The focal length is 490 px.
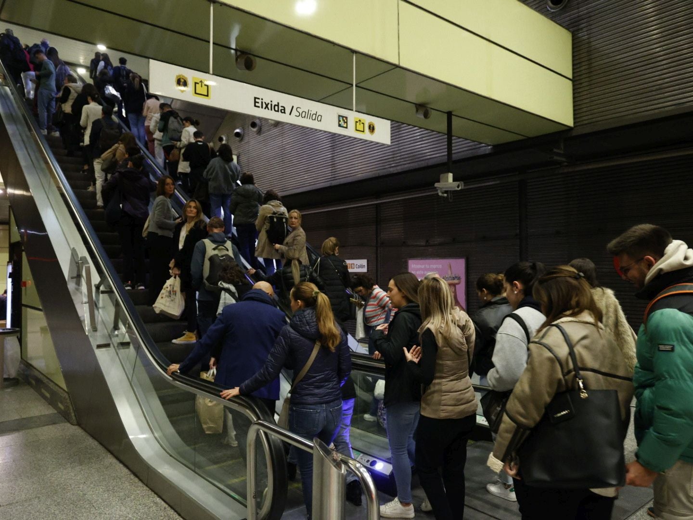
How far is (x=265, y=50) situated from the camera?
4879 millimetres

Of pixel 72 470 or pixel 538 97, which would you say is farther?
pixel 538 97

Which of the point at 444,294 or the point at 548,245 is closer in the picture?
the point at 444,294

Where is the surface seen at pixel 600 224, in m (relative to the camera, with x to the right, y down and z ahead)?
(3.68, -0.51, 7.10)

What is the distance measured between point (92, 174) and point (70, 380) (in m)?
3.59

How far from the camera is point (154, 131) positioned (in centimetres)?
860

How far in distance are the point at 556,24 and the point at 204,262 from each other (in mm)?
5769

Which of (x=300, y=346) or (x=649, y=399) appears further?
(x=300, y=346)

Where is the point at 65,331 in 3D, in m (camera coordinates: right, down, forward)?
(-3.12, 0.80, 5.50)

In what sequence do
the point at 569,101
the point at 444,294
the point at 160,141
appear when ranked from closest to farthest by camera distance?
the point at 444,294
the point at 569,101
the point at 160,141

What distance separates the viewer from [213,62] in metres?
5.19

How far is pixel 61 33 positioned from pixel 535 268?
4.58m

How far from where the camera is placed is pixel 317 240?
12164 mm

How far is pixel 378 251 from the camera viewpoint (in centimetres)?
1046

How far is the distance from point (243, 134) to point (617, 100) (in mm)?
9826

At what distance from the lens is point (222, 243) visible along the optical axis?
4884 millimetres

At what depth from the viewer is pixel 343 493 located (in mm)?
2053

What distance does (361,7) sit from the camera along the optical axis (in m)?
4.78

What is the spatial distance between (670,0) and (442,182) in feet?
11.5

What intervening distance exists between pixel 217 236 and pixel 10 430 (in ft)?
10.4

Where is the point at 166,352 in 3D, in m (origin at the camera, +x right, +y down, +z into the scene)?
(-1.80, 0.92, 4.96)

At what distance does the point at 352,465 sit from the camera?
1.96 meters

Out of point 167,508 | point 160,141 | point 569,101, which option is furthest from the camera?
point 160,141
